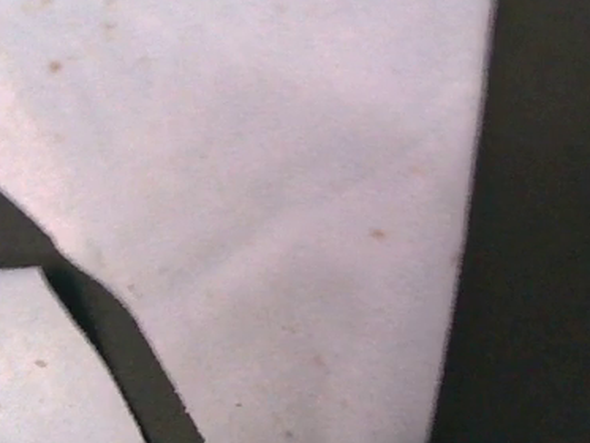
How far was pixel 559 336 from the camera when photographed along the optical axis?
89mm

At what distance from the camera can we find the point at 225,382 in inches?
3.92

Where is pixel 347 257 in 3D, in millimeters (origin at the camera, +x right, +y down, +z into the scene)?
(8, 6, 96)

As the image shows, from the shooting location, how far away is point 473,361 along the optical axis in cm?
9.2

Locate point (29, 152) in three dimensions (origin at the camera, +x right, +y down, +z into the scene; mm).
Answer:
(-45, -11, 111)

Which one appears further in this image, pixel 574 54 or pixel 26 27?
pixel 26 27

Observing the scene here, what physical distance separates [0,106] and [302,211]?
2.22 inches

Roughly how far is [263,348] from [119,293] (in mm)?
26

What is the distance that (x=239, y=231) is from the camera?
0.101 meters

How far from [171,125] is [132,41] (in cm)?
1.6

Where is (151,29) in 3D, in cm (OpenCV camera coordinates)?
(-2.3, -3.1, 10.8)

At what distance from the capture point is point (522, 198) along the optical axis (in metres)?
0.092

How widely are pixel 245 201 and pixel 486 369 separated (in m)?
0.046

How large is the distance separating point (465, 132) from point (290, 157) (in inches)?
1.08

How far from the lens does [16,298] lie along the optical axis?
0.104 meters

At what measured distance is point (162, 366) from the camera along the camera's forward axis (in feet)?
0.336

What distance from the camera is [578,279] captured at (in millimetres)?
90

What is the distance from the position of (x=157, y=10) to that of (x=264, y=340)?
0.188 ft

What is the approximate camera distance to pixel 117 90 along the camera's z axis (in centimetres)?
10.8
